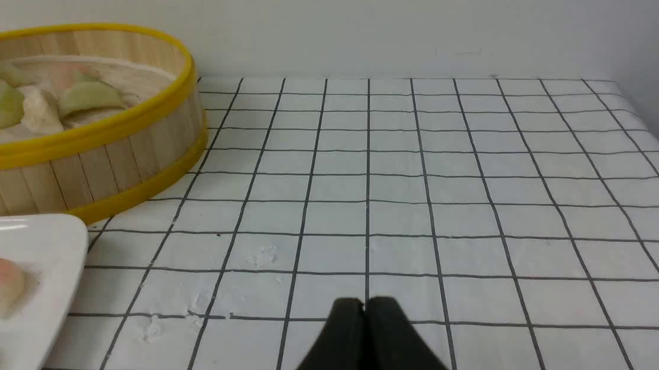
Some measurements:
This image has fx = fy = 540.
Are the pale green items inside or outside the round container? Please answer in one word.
Inside
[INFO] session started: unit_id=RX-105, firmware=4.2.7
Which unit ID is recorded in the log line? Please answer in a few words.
The unit ID is RX-105.
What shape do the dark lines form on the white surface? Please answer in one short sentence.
The dark lines form a grid of four-sided cells.
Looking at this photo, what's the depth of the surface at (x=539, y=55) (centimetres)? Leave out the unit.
57.4
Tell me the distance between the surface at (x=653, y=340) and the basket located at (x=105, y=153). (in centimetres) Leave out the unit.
36.6
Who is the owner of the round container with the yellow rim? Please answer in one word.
Unknown
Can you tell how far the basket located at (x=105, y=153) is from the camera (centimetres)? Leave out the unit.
38.7
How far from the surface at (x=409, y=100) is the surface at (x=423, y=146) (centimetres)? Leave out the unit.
9.3
